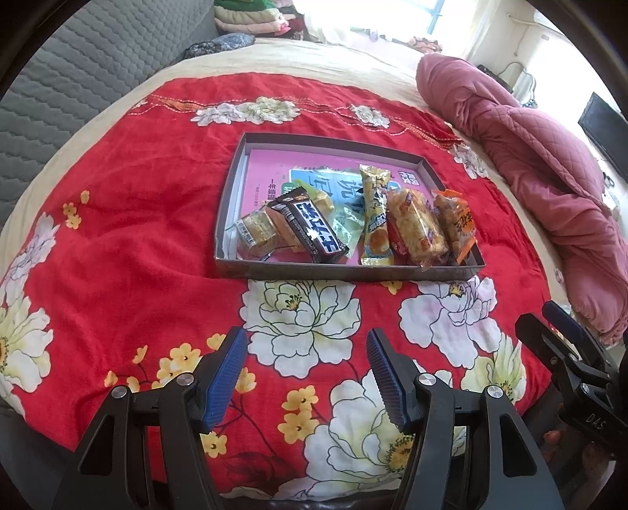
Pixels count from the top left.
I'm wondering how far point (199, 230) is from point (355, 295). [centimeters] No need to be exact. Digits only. -> 17
How far away from the viewer does point (249, 118) sit? [centimeters] No need to be exact. Digits only. -> 37
Is point (199, 230) at a shallower depth than point (246, 461)? Reply YES or NO. -> NO
